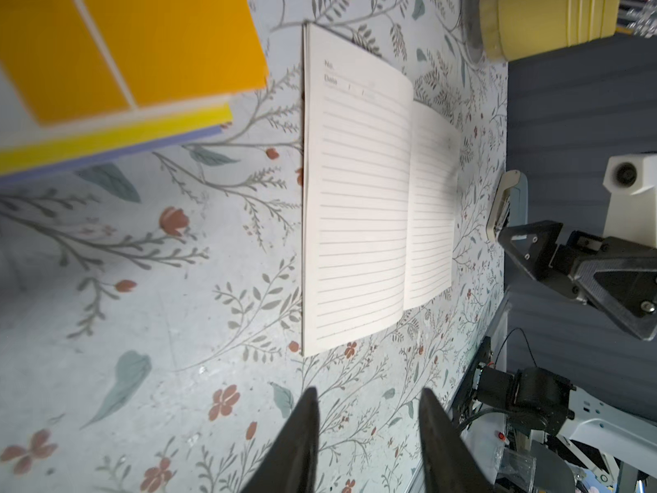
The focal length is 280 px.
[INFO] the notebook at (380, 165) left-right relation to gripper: Right.
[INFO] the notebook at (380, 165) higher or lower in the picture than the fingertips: Higher.
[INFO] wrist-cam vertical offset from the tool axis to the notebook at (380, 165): Up by 3.8 cm.
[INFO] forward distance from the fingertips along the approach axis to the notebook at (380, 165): 18.3 cm.
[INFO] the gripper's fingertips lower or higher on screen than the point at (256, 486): Higher.
